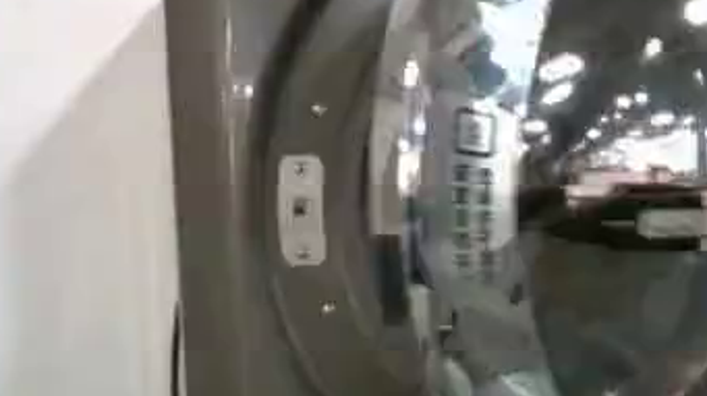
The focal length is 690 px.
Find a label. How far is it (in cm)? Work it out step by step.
Pixel: (301, 235)
Endpoints: (299, 156), (302, 265)
Apparent size = √((302 - 299)² + (265 - 156)²) = 109 px
True size ≈ 8.4 cm
Depth = focal length × true size / apparent size = 690 × 8.4 / 109 = 53.2 cm
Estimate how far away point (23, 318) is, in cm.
113.9
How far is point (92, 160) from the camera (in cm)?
116.9
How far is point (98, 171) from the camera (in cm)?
117.3
